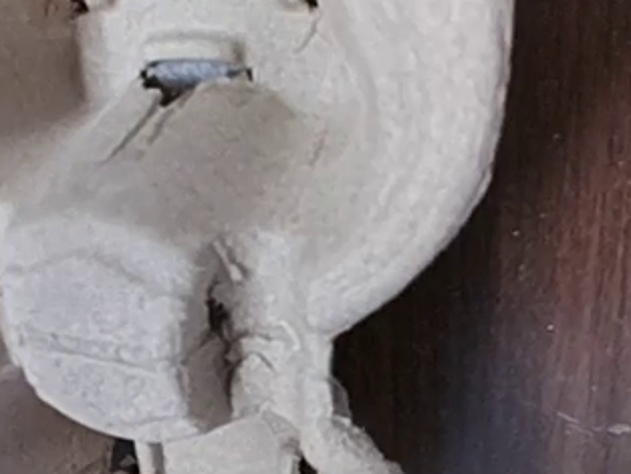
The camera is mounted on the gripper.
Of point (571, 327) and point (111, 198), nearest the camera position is point (111, 198).
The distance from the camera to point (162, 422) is 10.1 centimeters.
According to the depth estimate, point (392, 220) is 7.7 centimeters from the camera.
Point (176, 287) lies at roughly 9.0 centimeters from the camera.
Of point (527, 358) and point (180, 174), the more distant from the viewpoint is point (527, 358).
